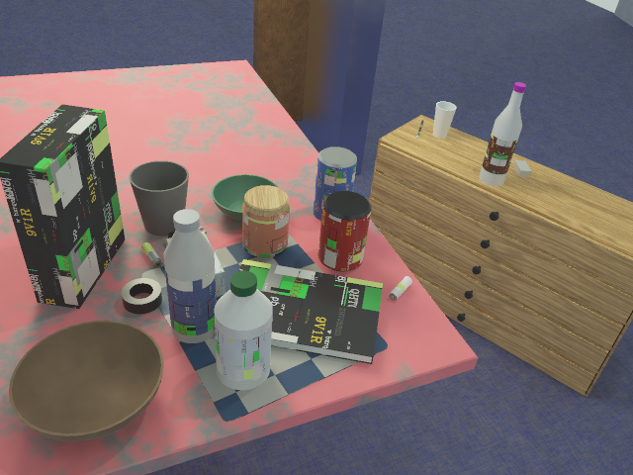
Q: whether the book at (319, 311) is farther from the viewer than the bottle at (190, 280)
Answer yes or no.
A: Yes.
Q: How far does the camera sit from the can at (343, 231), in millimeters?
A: 880
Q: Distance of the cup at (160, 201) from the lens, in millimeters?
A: 915
